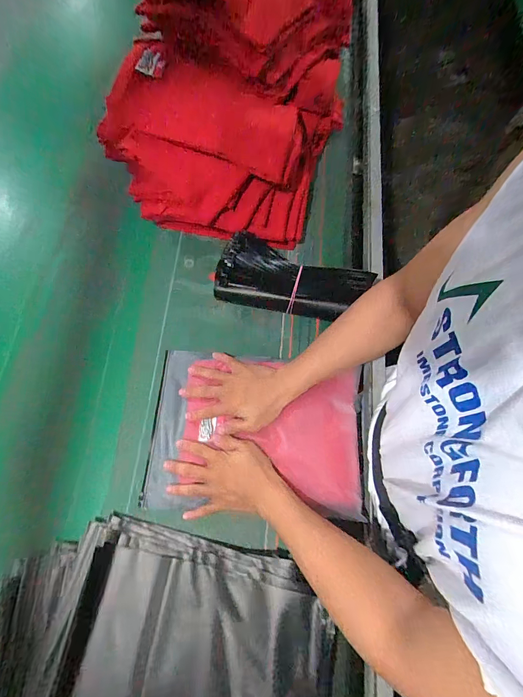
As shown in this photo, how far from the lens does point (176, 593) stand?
1.600 ft

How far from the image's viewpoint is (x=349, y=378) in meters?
0.530

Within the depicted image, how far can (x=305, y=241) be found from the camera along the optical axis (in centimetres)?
67.4

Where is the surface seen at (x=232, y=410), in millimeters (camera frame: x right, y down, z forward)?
(-46, 100, 549)

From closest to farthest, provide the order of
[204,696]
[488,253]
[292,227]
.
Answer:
[488,253], [204,696], [292,227]

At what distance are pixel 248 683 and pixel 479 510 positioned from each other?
0.433m

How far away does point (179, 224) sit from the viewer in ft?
2.041

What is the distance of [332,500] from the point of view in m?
0.491

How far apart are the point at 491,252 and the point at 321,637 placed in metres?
0.505

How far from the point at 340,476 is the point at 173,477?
255 millimetres

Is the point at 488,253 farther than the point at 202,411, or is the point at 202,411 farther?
the point at 202,411

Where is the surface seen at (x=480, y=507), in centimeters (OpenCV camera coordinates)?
(14.2, 10.3, 22.2)

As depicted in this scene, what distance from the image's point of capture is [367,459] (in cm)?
52.3

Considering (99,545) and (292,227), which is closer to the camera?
(99,545)

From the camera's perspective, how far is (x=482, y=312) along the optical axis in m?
0.252

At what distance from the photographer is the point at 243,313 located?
656 mm

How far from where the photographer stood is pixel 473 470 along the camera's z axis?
24.4cm

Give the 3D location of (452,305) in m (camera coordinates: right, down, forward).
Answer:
(0.157, -0.035, 0.282)

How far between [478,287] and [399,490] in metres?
0.246

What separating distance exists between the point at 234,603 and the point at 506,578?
15.67 inches

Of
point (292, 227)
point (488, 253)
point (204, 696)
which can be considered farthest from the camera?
point (292, 227)

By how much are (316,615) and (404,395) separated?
0.321 meters

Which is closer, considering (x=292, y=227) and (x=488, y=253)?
(x=488, y=253)
